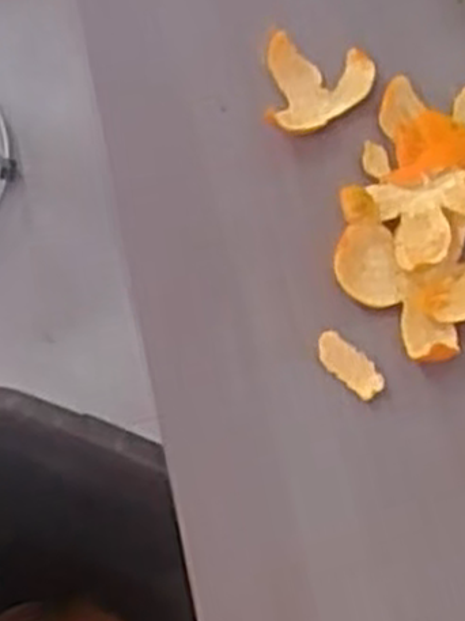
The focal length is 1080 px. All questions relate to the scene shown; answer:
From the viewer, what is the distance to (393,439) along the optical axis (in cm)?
58.0

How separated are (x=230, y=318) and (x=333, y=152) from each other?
12.0cm

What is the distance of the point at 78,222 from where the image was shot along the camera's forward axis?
1.290m

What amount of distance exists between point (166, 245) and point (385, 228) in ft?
0.489

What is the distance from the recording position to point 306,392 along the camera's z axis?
0.594m

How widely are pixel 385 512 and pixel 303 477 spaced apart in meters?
0.048

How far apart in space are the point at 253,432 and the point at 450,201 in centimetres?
17.2

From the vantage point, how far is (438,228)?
1.990 feet

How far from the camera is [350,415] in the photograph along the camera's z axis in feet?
1.925

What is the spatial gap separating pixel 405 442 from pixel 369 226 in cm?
12.5

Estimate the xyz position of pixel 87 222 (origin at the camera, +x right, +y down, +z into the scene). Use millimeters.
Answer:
(-171, -104, 1286)

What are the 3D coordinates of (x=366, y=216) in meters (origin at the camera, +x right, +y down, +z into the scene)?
(0.076, -0.053, 0.612)

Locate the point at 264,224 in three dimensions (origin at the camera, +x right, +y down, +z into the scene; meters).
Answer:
(0.019, -0.051, 0.647)

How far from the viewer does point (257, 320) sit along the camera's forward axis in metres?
0.614

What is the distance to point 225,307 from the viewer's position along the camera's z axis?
631 millimetres

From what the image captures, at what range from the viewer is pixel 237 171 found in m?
0.675

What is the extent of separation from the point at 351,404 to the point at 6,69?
1.111 metres

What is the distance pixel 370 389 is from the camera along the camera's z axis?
0.589 metres
